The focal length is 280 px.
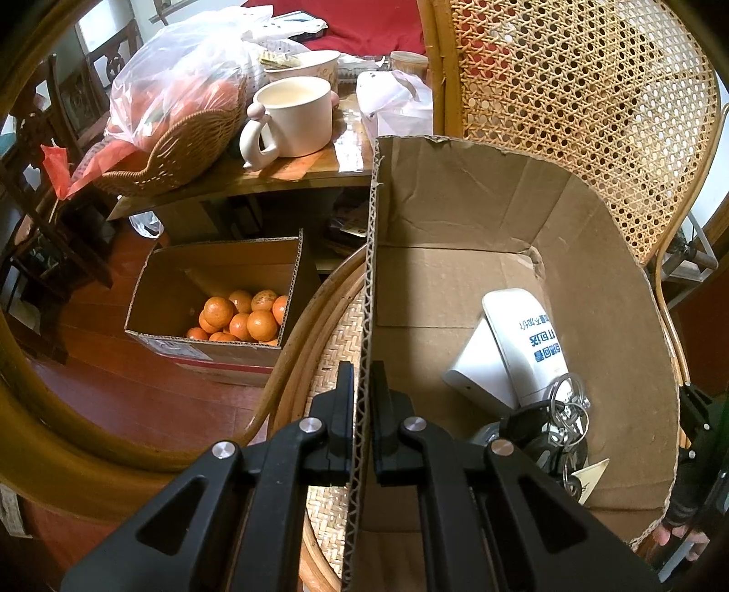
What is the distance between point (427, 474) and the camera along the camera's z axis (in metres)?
0.06

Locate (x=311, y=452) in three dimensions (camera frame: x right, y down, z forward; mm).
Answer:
(-14, 44, 70)

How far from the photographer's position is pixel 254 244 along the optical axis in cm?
44.9

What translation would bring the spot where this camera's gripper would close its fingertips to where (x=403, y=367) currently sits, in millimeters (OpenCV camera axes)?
(30, 14, 58)

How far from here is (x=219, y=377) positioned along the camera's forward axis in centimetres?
58.3

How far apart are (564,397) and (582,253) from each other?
0.337 feet

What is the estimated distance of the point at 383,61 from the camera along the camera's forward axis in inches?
17.89

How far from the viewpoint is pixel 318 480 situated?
2.54 inches

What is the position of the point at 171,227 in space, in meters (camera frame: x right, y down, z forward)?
(-0.357, -0.133, 0.433)

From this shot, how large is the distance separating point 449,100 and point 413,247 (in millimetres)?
136

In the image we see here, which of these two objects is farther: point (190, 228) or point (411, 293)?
point (190, 228)

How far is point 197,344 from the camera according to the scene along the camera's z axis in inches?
14.70

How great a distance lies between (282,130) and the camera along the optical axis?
11.21 inches

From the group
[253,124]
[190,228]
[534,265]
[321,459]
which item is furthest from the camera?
[190,228]

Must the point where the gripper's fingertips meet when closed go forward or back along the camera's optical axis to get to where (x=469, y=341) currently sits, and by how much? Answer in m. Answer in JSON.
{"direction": "forward", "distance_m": 0.034}

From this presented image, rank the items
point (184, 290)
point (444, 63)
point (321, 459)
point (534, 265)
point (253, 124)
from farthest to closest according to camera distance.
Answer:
point (184, 290), point (253, 124), point (534, 265), point (444, 63), point (321, 459)

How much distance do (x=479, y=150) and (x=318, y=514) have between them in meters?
0.26

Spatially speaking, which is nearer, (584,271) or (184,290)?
(584,271)

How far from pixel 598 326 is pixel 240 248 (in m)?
0.50

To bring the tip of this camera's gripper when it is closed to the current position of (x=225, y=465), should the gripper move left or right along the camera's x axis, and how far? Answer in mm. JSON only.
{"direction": "left", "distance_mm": 35}

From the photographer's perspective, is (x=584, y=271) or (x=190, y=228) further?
(x=190, y=228)

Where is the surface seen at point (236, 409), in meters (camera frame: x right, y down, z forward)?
(-0.319, 0.286, 0.633)

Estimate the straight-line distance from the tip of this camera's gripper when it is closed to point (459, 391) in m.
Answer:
0.08

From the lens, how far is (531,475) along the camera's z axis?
0.169 feet

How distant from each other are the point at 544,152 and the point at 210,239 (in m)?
0.53

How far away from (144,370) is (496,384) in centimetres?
96.0

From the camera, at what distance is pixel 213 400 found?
2.113 feet
